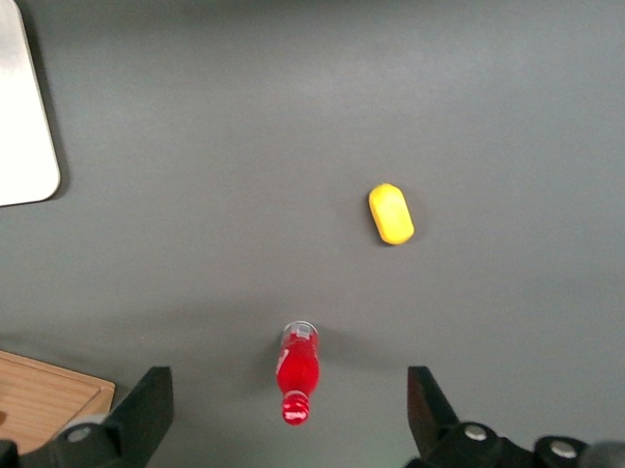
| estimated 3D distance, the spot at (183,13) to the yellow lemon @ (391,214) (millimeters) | 364 |
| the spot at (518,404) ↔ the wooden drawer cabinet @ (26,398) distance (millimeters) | 706 |
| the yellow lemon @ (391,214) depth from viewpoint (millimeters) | 510 |
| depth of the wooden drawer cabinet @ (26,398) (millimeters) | 527 |
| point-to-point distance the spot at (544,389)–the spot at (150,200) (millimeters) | 643 |
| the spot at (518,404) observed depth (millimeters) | 606 |
